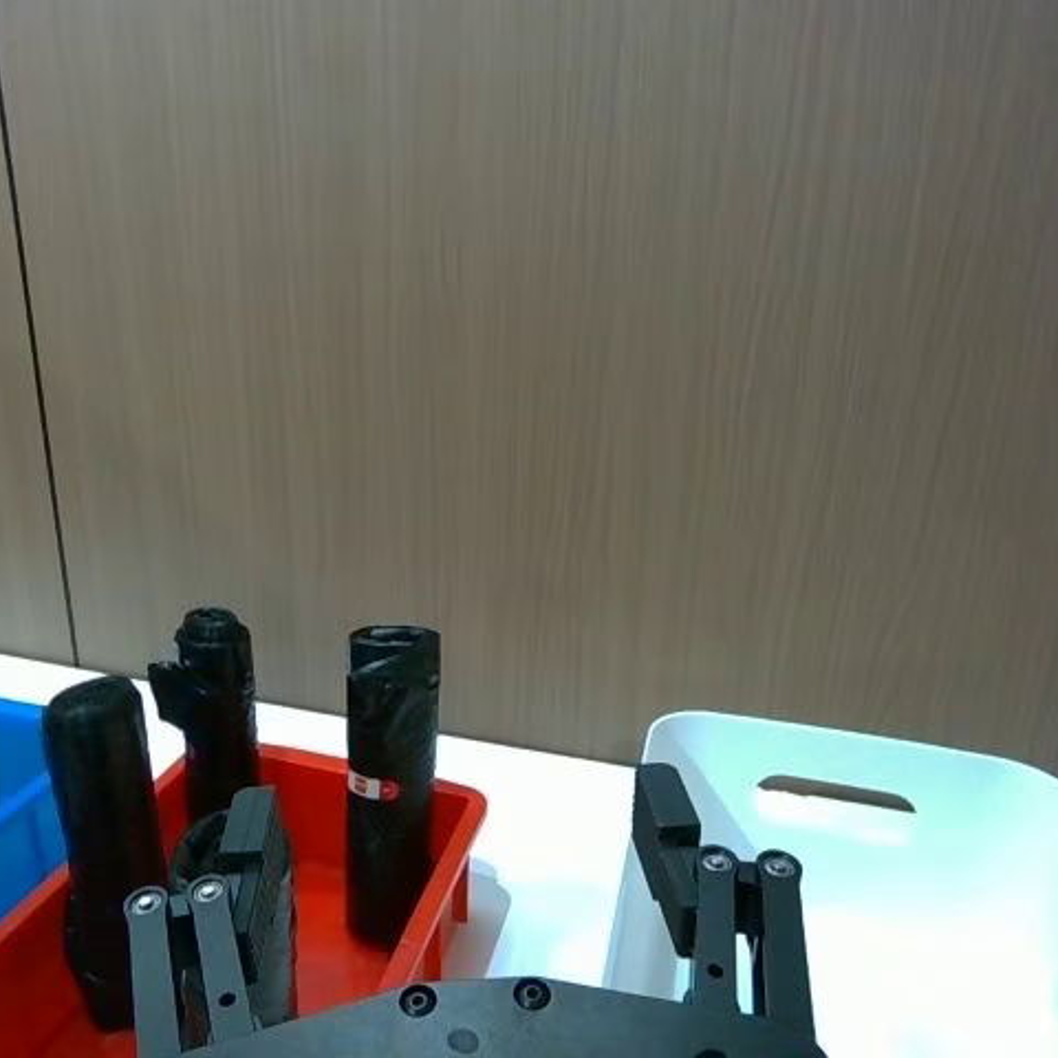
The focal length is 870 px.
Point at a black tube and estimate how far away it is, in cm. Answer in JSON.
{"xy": [95, 737], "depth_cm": 35.6}
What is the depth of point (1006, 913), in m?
0.42
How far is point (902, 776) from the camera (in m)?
0.43
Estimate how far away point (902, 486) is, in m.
0.51
